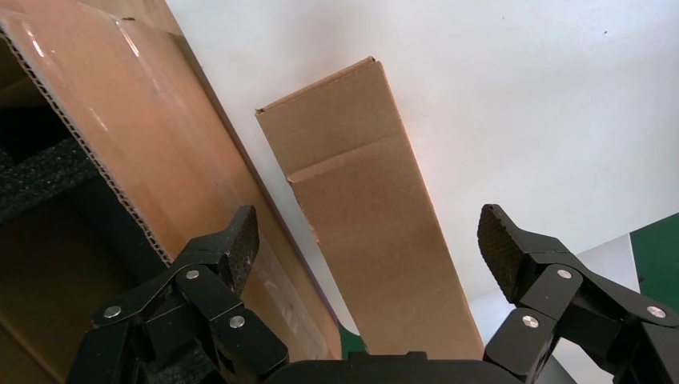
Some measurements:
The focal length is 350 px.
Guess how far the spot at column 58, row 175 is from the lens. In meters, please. ~0.312m
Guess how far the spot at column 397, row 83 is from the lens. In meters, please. ~0.353m
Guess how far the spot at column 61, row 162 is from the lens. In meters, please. ~0.308m
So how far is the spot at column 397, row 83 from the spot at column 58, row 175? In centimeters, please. ~32.9cm
